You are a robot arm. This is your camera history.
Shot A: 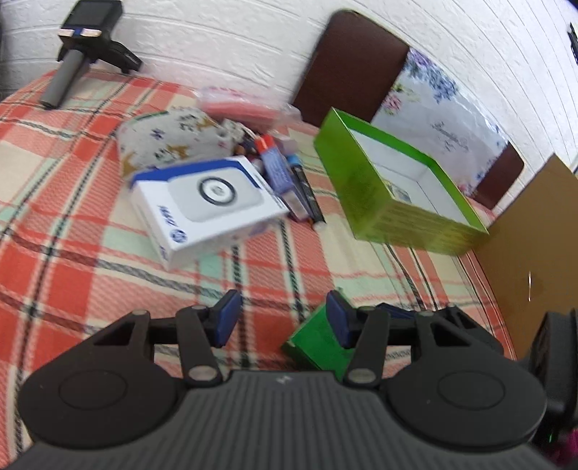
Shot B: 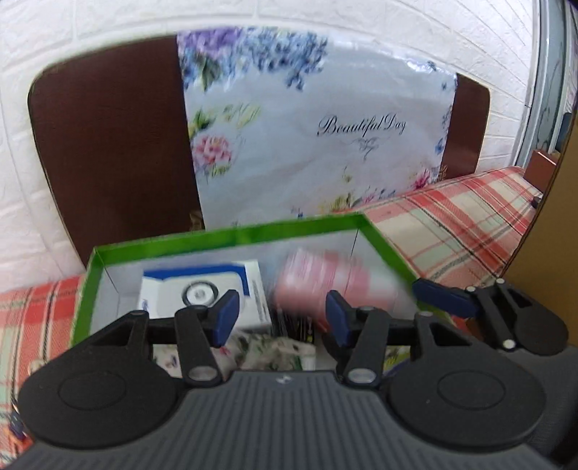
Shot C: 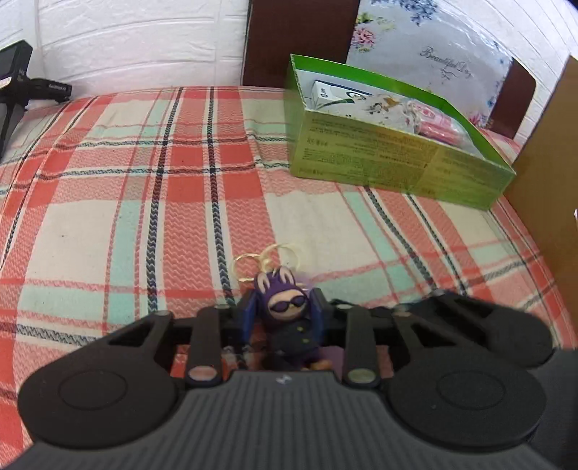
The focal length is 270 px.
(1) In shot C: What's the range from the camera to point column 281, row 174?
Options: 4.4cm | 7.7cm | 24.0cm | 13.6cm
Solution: 24.0cm
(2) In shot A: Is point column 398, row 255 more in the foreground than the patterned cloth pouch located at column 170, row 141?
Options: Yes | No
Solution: No
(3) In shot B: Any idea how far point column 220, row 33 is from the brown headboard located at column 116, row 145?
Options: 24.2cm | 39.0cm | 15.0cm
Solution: 15.0cm
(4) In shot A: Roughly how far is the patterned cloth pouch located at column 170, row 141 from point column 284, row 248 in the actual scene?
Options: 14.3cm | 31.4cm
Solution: 14.3cm
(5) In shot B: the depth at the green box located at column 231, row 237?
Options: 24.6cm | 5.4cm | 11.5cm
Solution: 24.6cm
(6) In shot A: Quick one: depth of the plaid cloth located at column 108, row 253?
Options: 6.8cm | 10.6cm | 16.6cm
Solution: 16.6cm
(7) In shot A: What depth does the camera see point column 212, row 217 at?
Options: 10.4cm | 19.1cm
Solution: 19.1cm
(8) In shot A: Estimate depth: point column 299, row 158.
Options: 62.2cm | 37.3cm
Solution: 37.3cm
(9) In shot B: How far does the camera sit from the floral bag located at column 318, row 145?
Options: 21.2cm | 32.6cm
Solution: 32.6cm
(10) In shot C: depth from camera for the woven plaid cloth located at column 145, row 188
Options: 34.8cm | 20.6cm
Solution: 20.6cm
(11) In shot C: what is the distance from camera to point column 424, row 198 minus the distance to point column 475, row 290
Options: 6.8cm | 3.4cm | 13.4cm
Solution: 6.8cm
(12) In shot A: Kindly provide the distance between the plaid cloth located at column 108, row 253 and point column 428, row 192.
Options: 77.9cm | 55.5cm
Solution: 55.5cm
